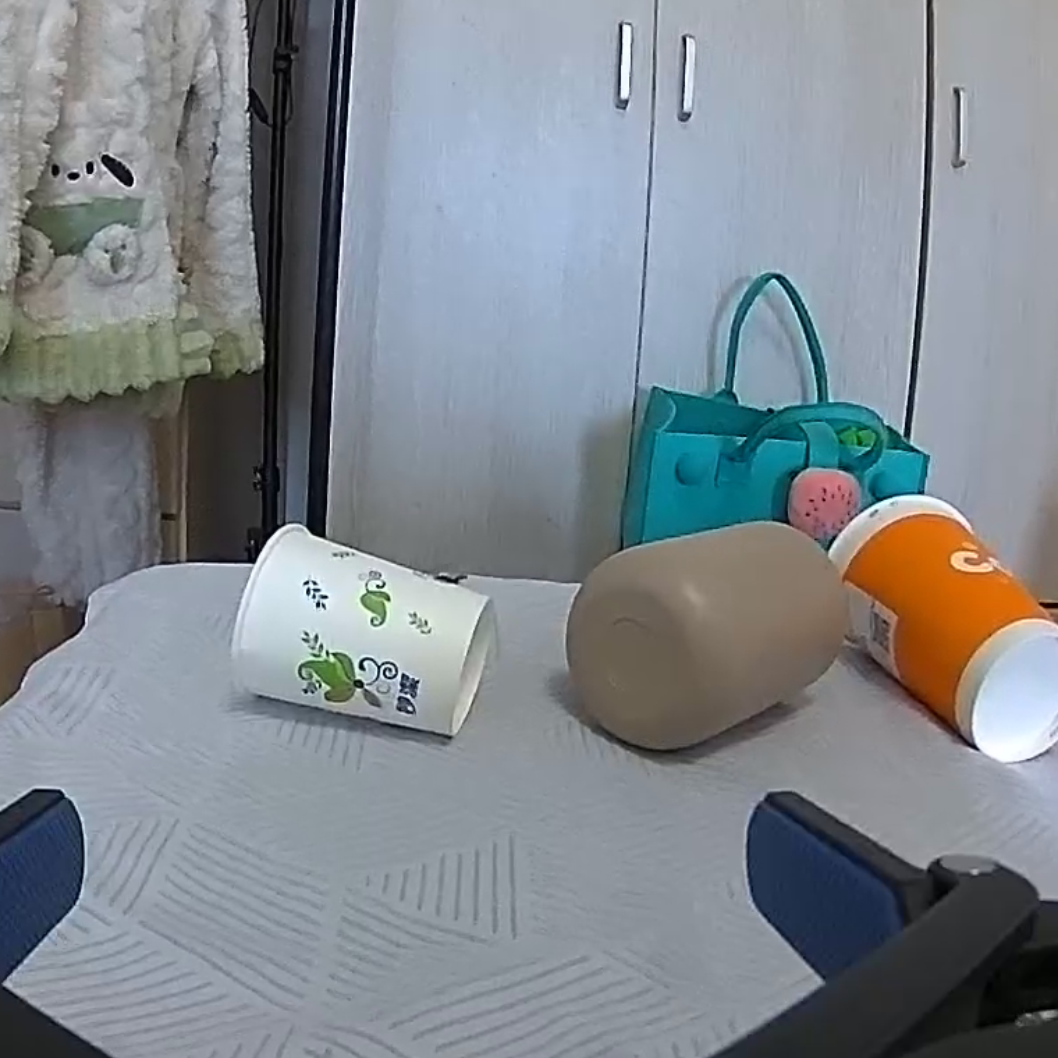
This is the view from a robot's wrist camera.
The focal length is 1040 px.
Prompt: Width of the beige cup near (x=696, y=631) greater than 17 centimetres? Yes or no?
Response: No.

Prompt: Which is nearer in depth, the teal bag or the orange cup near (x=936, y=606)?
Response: Of the two, the teal bag and the orange cup near (x=936, y=606), the one nearest the camera is the orange cup.

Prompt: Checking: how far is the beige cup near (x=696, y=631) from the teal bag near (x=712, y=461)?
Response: Taking depth into account, the beige cup near (x=696, y=631) and the teal bag near (x=712, y=461) are 63.0 centimetres apart.

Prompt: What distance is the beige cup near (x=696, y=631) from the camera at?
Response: The distance between the camera and the beige cup near (x=696, y=631) comes out to 34.1 centimetres.

